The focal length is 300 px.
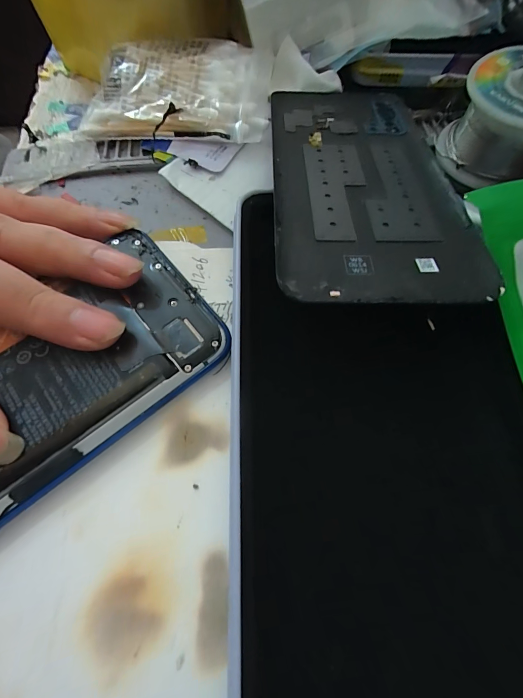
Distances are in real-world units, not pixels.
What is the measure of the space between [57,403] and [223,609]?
0.083 meters

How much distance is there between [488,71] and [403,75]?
60 mm

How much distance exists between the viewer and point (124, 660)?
8.3cm

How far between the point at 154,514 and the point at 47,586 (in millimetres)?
35

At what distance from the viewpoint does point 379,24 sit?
0.566ft

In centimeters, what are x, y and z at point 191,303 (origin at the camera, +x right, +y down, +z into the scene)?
(-2.7, -1.8, 11.7)

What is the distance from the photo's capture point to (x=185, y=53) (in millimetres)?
162

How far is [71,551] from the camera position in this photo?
92 mm

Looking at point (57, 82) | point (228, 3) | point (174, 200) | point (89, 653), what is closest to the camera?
point (89, 653)

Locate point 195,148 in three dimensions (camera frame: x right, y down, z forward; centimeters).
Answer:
(-3.4, -10.4, 15.7)

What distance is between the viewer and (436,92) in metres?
0.182

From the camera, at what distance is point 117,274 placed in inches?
4.28

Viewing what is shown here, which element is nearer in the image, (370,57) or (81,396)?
(81,396)

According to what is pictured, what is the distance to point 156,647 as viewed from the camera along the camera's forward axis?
3.33 inches

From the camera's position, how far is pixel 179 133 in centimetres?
15.8

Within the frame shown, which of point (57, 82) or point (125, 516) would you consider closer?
point (125, 516)

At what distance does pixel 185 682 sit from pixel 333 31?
297 millimetres

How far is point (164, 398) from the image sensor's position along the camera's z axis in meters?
0.106

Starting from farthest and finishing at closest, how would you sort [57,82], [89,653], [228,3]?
1. [57,82]
2. [228,3]
3. [89,653]

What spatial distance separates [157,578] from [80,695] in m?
0.031

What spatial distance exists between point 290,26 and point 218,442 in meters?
0.228

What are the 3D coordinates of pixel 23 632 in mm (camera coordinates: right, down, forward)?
(-67, 79, 85)
